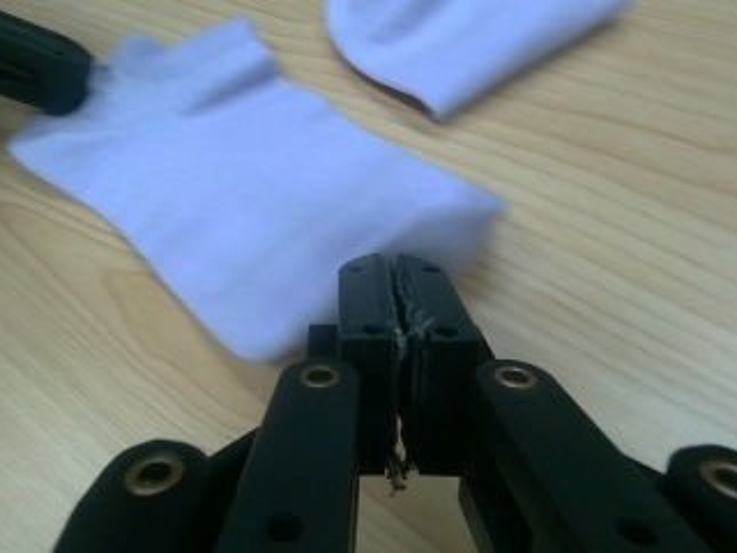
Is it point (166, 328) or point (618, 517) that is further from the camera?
point (166, 328)

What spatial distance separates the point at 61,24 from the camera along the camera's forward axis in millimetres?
220

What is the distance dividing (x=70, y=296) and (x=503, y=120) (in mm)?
150

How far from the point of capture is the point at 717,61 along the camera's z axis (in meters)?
0.175

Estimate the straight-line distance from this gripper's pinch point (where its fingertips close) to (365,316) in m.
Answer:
0.032

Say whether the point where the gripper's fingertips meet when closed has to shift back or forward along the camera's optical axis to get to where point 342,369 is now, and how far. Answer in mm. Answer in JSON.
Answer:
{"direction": "back", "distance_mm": 40}

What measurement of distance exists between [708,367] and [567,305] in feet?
0.113

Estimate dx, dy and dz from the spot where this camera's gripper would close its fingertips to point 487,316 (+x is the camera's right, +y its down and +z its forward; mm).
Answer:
(30, 4, 24)

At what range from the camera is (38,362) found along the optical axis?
0.458 feet

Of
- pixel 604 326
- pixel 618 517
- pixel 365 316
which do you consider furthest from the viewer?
pixel 604 326

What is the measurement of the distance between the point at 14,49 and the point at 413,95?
0.136 metres

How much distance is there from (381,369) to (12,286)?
13.9 cm

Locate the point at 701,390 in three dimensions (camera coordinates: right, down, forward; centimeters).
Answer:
(7.9, 2.7, 12.4)

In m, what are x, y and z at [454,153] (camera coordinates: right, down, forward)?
(0.028, -0.040, 0.165)

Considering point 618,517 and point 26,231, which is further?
point 26,231

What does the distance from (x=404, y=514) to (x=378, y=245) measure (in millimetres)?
62

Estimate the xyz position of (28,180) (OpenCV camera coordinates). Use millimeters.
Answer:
(-124, -35, 174)

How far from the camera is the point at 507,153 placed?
0.534 ft

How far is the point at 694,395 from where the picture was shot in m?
0.123

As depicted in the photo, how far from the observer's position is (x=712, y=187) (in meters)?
0.151

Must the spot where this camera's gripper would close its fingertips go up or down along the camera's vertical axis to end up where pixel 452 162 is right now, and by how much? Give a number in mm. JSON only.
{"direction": "up", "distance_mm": 43}

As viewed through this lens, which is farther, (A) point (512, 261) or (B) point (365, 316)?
(A) point (512, 261)

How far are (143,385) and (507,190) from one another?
0.396ft

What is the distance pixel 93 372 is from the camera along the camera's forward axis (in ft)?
0.449

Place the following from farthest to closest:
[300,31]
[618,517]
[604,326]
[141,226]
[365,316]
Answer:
[300,31] > [141,226] > [604,326] > [365,316] > [618,517]

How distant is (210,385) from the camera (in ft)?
0.435

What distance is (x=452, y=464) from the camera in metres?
0.079
